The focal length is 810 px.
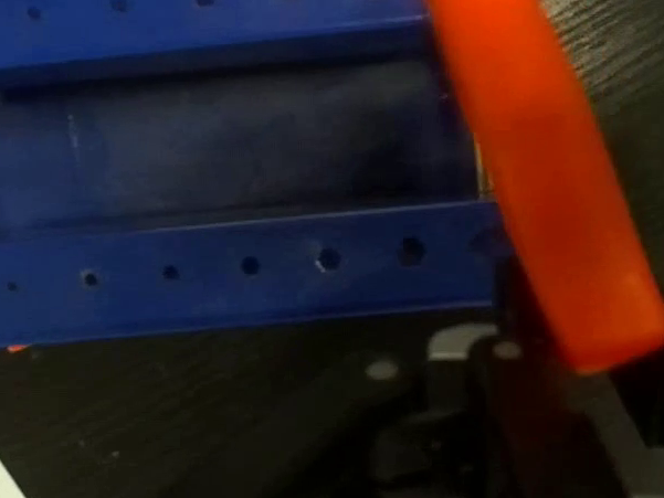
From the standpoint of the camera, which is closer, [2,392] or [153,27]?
[153,27]

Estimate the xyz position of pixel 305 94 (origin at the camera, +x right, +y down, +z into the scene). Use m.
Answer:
(-0.008, -0.051, 0.273)

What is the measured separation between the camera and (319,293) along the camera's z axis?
0.739 ft

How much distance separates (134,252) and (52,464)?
0.133m

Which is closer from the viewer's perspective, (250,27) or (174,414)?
(250,27)

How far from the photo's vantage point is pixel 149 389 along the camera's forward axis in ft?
1.036

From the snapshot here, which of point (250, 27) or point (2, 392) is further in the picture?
point (2, 392)

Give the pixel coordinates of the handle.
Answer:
[537,138]

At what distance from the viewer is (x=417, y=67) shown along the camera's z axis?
26.4 cm

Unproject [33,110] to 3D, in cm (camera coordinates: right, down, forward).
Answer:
(-9.8, -4.6, 28.9)

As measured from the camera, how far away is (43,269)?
23.9cm

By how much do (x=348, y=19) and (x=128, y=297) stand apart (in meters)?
0.097

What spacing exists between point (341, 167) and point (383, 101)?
2.6 centimetres

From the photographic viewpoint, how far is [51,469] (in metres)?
0.324

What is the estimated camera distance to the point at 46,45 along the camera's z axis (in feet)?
0.767

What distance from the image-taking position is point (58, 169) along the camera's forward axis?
0.291 m

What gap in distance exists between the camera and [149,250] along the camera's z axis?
9.12 inches
